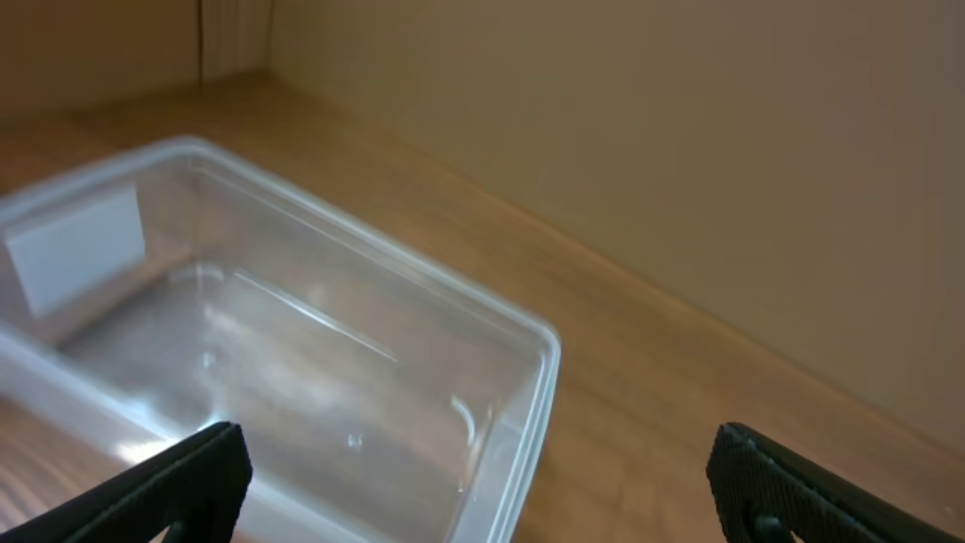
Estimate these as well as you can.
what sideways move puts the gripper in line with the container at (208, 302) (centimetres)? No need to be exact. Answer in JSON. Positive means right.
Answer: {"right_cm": -21}
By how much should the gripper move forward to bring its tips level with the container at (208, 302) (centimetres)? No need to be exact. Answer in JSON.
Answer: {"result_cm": 26}
